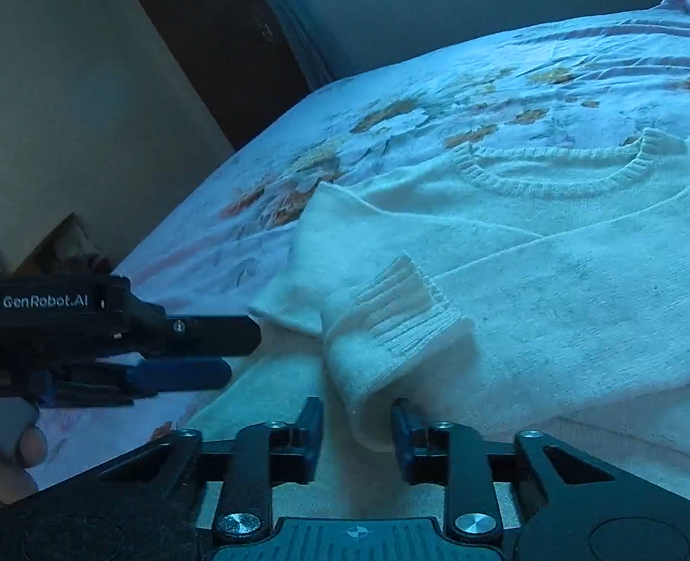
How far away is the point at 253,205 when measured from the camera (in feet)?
1.81

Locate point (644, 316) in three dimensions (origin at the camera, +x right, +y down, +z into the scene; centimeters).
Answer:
(12.8, 1.3, 13.7)

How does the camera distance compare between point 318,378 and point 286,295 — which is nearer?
point 318,378

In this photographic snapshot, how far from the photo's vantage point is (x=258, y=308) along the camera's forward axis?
284mm

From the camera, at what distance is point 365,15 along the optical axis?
64.49 inches

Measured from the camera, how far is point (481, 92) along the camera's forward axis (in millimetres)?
487

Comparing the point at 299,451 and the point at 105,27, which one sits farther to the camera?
the point at 105,27

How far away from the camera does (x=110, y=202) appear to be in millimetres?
2051

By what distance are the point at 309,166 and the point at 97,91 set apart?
88.76 inches

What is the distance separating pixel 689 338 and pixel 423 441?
0.12 m

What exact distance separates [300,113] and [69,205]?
1.62m

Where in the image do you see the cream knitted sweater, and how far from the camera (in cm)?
[600, 273], 16.7 cm

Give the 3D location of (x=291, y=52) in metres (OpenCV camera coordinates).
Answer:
(-0.293, -1.231, 1.904)

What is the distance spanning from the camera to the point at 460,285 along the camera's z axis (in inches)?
8.10

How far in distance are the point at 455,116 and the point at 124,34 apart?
2.66m

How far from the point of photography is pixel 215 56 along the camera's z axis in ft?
7.09

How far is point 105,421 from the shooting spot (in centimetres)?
31.7

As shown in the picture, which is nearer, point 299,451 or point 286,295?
point 299,451
